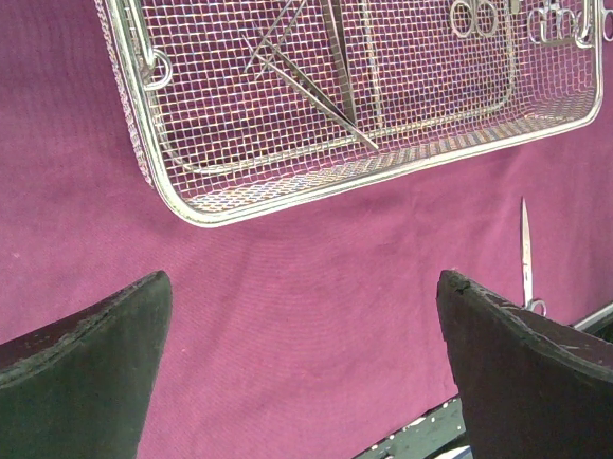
1. hmm, the cloth located at column 14, row 219... left of my hand or right? Reply in plain English.
Left, I think.
2. fingertips to the scissors located at column 475, row 2, forward component along the approach axis only (inches)? A rough figure will do. Reply in plain English.
It's 11 in.
3. sideways move needed to align with the scissors located at column 475, row 2 (inches)? A rough figure will do. Reply in plain English.
Roughly 5 in to the right.
4. How far from the camera would you say the cloth located at column 14, row 219 is (inches)? A rough figure will do. Reply in plain English.
That's 9 in.
